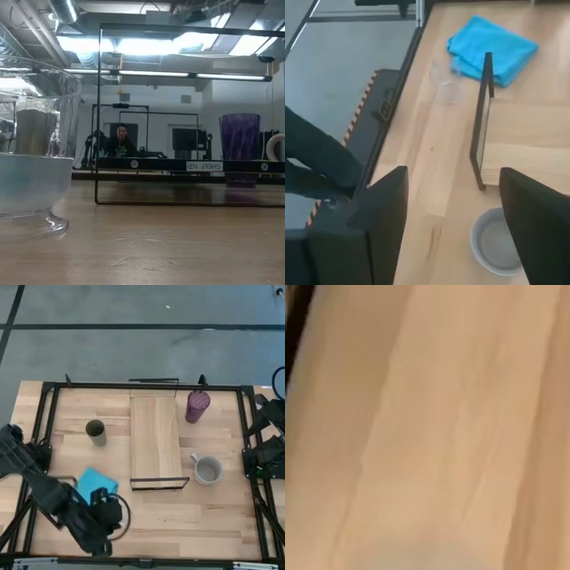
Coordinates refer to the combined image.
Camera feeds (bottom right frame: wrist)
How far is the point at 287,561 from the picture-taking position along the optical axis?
0.334m

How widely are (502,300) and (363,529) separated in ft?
0.559

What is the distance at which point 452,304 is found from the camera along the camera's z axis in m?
0.386

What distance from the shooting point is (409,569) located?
1.090 ft

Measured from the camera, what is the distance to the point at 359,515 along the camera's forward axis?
1.121 feet

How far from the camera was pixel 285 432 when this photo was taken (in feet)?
1.169

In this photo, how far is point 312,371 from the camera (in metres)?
0.369

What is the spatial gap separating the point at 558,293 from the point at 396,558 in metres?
0.202

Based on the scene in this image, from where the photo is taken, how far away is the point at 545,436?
14.12 inches

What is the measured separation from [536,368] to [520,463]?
2.54 inches

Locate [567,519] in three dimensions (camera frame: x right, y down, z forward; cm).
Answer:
(8.4, 5.5, 34.2)

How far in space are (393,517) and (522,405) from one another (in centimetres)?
10.4

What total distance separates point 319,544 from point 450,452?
8.9 centimetres

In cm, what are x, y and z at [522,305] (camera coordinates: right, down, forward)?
(6.3, -8.0, 38.7)

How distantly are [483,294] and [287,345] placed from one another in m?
0.123

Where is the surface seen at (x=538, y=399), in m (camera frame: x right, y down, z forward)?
(0.070, -0.019, 0.366)

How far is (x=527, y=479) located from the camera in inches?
13.77

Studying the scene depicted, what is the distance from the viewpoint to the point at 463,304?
1.266 feet
